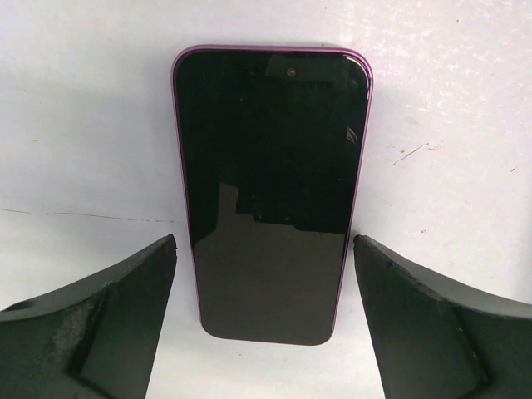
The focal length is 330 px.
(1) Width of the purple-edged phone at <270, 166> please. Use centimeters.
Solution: 7.3 cm
